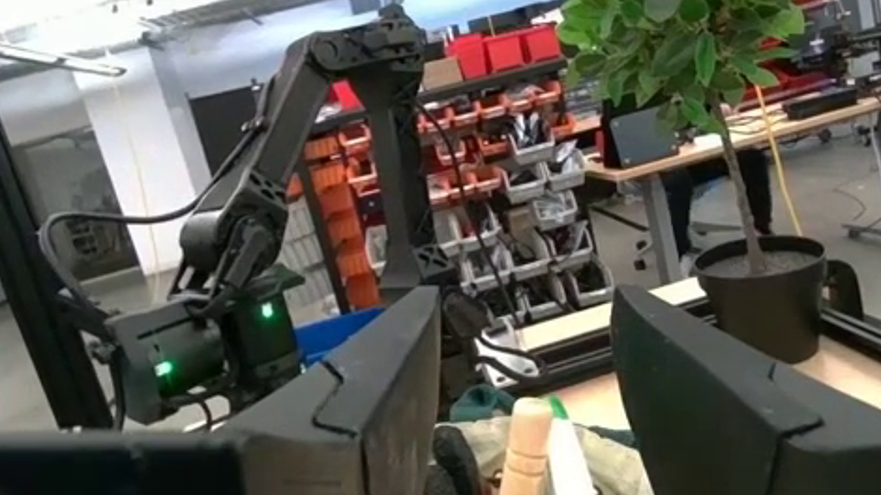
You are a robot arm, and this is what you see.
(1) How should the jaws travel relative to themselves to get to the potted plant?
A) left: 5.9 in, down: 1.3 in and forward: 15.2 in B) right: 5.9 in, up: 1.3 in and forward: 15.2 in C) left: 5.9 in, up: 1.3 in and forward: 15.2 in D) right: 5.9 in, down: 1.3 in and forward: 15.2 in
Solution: B
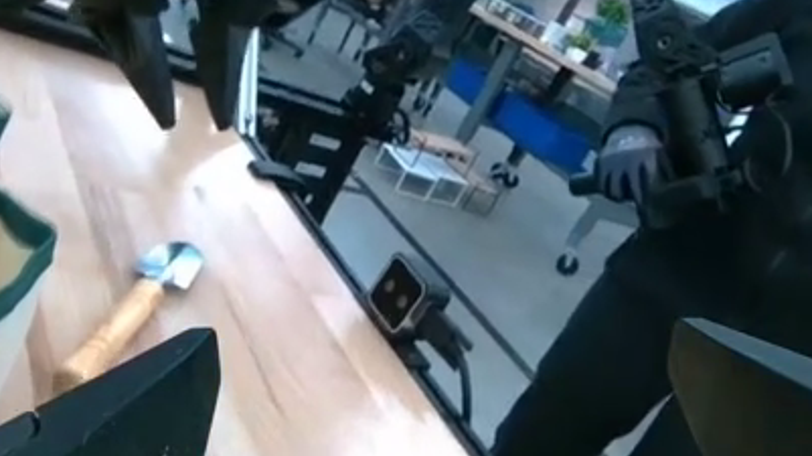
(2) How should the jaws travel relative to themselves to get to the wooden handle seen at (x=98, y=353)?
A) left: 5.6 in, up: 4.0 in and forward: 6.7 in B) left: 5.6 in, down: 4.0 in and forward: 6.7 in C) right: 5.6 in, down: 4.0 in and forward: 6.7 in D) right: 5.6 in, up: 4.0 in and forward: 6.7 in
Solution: B
